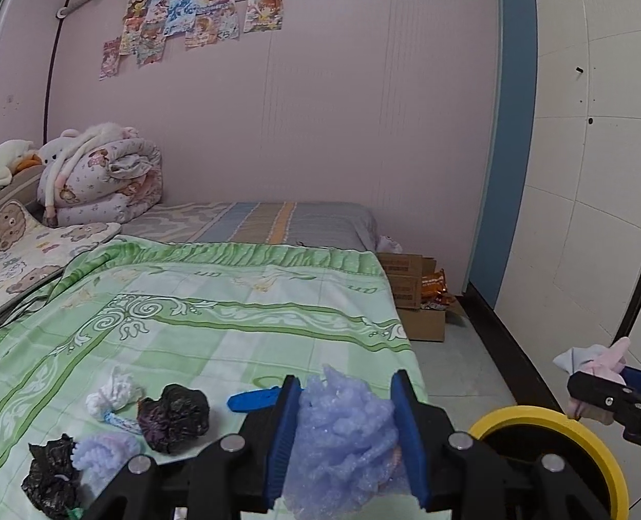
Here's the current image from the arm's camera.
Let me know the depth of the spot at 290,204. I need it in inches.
62.4
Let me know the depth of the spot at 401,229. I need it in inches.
66.5
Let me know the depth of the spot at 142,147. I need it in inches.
55.4
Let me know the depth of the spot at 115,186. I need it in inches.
48.1
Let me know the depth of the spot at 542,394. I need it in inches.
33.6
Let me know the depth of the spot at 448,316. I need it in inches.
65.8
